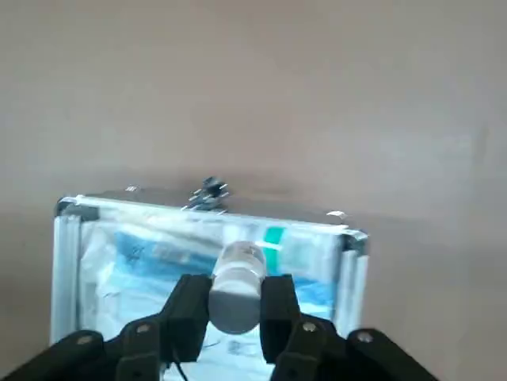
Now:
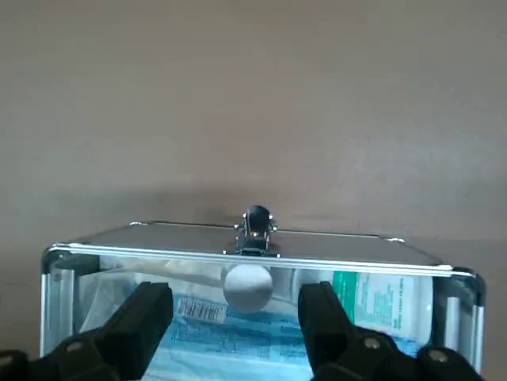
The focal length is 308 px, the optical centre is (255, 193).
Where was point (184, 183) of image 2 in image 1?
[171, 159]
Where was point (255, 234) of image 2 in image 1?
[209, 195]
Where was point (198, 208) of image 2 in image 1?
[181, 180]
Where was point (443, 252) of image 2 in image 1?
[378, 226]
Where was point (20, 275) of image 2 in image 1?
[41, 226]
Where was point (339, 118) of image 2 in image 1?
[298, 110]
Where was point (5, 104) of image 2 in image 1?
[32, 88]
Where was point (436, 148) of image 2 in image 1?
[378, 138]
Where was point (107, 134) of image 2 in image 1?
[111, 116]
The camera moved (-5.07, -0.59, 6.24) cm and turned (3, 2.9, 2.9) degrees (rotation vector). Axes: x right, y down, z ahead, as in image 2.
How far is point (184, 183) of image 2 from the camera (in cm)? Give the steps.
Same point in image 1: (171, 159)
Lens distortion: small
Corrected for the turn = (171, 159) rotated by (-3, -2.9, -2.9) degrees = (153, 180)
Parallax in x = 153 - 184 = -31 px
Pixels from centre = 153 - 255 = -102 px
Depth = (focal length * move right - pixels from centre * move ahead) / parallax = (308 * (-5.07) - (-102) * 6.24) / (-31) = (-1561.56 - (-636.48)) / (-31) = -925.08 / (-31) = 29.8 cm
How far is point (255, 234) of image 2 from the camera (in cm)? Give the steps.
Same point in image 1: (209, 195)
Lens distortion: small
Corrected for the turn = (209, 195) rotated by (-3, -2.9, -2.9) degrees = (193, 214)
Parallax in x = 193 - 255 = -62 px
Pixels from centre = 193 - 255 = -62 px
Depth = (focal length * move right - pixels from centre * move ahead) / parallax = (308 * (-5.07) - (-62) * 6.24) / (-62) = (-1561.56 - (-386.88)) / (-62) = -1174.68 / (-62) = 18.9 cm
